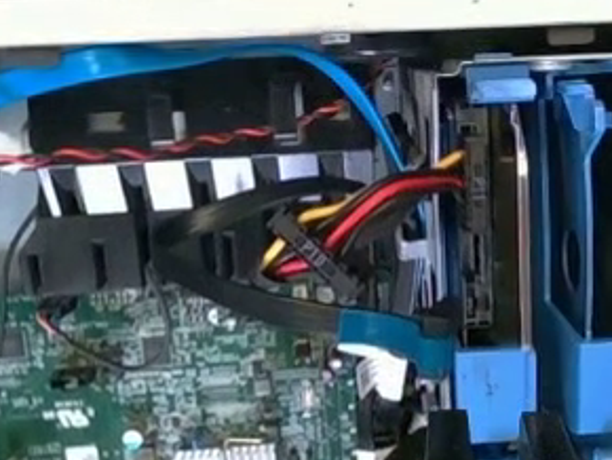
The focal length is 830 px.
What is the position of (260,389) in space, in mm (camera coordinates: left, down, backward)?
(18, 69, -368)

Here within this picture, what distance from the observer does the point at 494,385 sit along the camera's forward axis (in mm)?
218

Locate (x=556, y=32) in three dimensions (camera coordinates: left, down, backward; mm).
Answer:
(-60, -47, -191)

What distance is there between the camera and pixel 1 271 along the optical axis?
37.1 centimetres

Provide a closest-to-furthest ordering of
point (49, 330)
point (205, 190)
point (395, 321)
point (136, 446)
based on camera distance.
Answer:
1. point (395, 321)
2. point (205, 190)
3. point (49, 330)
4. point (136, 446)

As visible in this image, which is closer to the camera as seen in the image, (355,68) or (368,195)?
(368,195)

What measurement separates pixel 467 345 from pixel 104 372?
0.197m

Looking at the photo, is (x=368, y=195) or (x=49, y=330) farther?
(x=49, y=330)

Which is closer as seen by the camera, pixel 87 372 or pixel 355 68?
pixel 355 68

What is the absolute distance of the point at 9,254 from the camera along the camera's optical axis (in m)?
0.346

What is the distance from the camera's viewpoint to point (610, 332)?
0.274m

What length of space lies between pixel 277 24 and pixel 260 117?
7.0cm

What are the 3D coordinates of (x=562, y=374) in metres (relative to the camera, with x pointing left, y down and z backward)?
(-0.073, 0.041, -0.230)

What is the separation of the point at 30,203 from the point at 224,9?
203mm

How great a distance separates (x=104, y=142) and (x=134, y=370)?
5.00 inches

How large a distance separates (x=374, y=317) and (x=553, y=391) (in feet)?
0.290

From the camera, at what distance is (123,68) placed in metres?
0.198

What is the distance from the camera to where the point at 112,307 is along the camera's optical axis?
1.192 ft

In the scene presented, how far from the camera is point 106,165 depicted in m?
0.262

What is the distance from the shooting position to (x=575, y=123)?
0.223 meters

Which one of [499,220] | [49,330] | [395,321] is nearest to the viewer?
[395,321]

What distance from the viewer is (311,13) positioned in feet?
0.612

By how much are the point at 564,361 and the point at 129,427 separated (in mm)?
214
